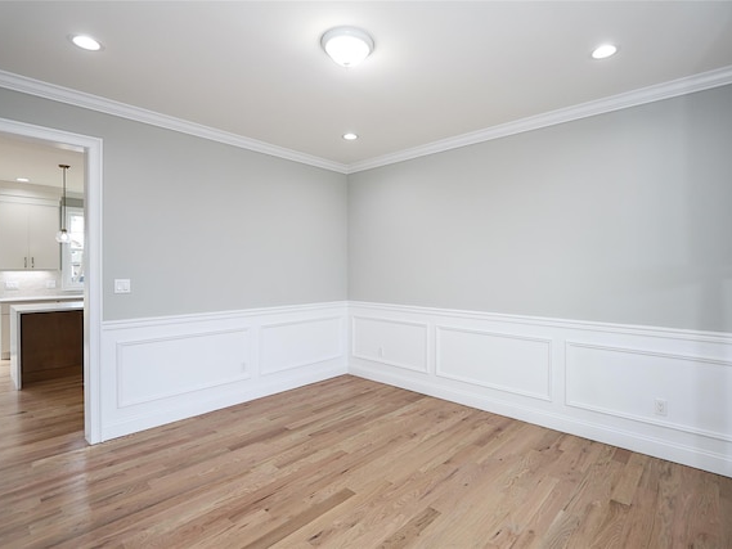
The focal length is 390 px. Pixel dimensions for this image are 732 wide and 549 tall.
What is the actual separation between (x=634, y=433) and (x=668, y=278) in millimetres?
1217

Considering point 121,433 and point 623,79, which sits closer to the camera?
point 623,79

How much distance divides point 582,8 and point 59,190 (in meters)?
7.95

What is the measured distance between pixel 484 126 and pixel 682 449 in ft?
10.0

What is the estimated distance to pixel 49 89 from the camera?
2985 millimetres

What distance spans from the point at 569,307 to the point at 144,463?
351 cm

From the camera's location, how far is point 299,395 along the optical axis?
433 cm

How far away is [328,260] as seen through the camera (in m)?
5.00

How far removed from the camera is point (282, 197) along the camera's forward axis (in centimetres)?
450

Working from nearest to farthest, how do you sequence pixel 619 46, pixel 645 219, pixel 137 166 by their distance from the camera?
pixel 619 46
pixel 645 219
pixel 137 166

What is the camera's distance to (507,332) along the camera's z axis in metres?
3.65

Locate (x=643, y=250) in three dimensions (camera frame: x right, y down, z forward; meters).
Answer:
(2.12, -0.19, 2.88)

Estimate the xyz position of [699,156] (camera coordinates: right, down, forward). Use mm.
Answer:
(2353, -835, 2644)

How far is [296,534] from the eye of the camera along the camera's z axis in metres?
2.09

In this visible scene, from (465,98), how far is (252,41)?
5.29 feet

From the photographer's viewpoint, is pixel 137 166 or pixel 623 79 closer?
pixel 623 79

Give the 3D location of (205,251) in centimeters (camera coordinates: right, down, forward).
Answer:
(-155, -23, 388)

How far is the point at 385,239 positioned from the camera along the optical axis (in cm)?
475

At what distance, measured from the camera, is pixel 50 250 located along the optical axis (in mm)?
6775

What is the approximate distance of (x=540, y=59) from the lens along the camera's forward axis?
2461 mm

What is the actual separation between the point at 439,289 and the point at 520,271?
93 centimetres

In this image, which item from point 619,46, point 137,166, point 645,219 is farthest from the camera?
point 137,166

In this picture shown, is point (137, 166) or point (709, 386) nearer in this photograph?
point (709, 386)
